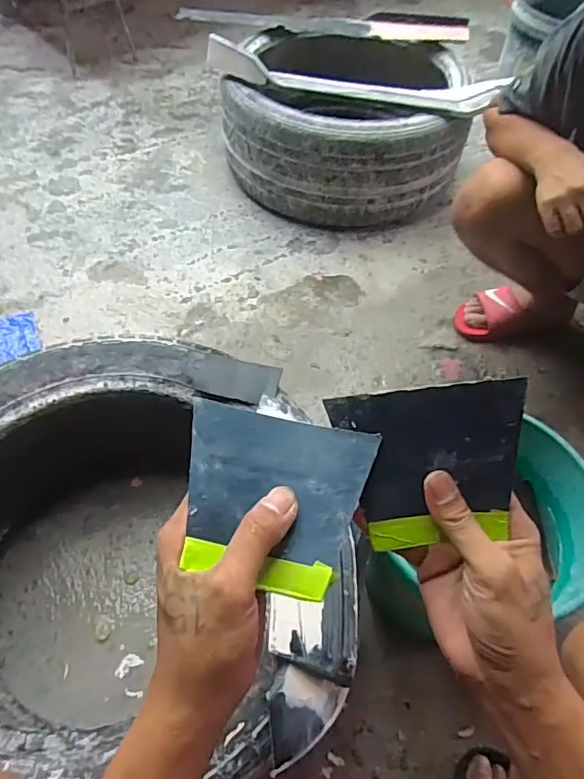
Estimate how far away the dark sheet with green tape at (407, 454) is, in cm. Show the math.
Edge pixels: (323, 403), (525, 403)
Real size: about 12.3 cm
Size in the image = 525 - 323 = 202 px
Focal length: about 510 px
Depth = focal length * real size / size in the image = 510 * 12.3 / 202 = 31.1 cm
